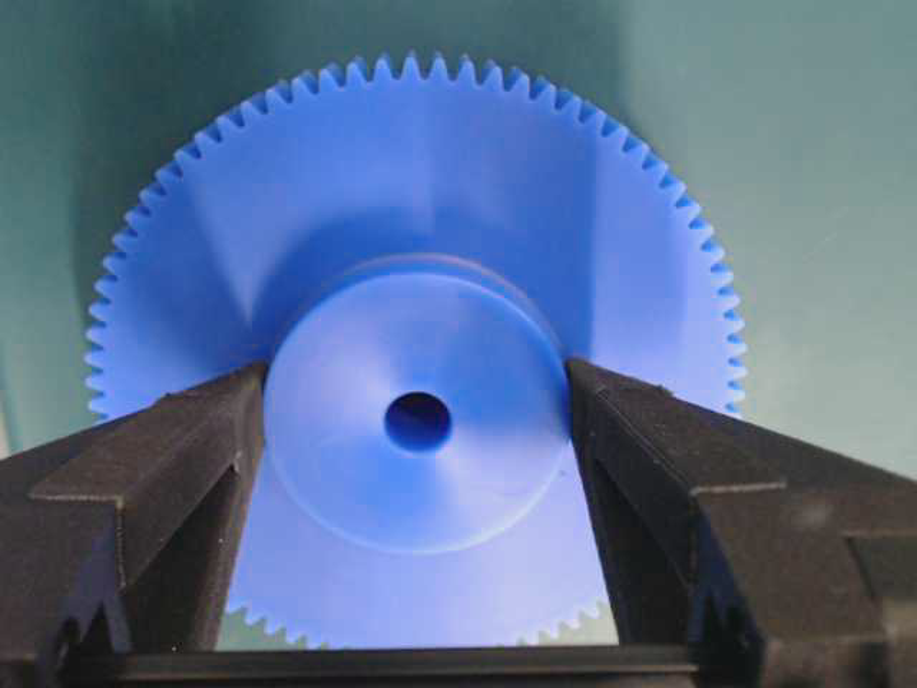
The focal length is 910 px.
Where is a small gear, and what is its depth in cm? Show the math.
Pixel: (417, 417)
Edges: (252, 98), (597, 603)
Apparent size = √((597 - 252)² + (603 - 98)²) = 612 px
Real size ≈ 11.8 cm
Distance = focal length × real size / apparent size = 910 × 11.8 / 612 = 17.5 cm
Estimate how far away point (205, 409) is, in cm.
13.3
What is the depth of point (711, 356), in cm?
17.1
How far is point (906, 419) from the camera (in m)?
0.198
